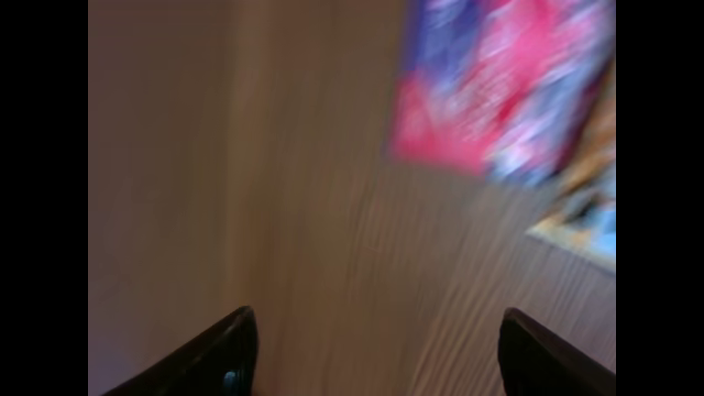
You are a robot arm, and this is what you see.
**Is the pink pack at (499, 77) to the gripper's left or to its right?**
Right.

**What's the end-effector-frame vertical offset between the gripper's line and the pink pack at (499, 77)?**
Up by 47 millimeters.

